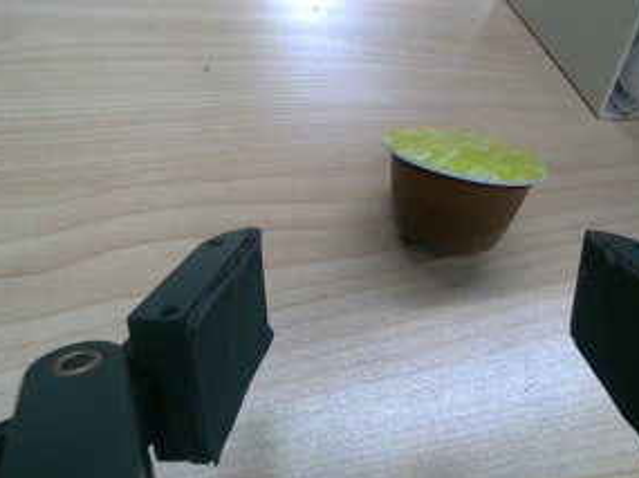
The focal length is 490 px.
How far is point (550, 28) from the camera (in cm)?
26.6
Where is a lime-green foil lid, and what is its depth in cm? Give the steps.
Position in the image: (460, 155)
Edge pixels: (384, 140), (544, 172)
Size in the image = √((544 − 384)² + (172 − 140)²) = 163 px
Physical size ≈ 5.1 cm
Distance = focal length × physical size ÷ size in the image = 490 × 5.1 ÷ 163 = 15.3 cm
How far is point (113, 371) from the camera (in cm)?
6.6
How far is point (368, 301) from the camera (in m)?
0.157
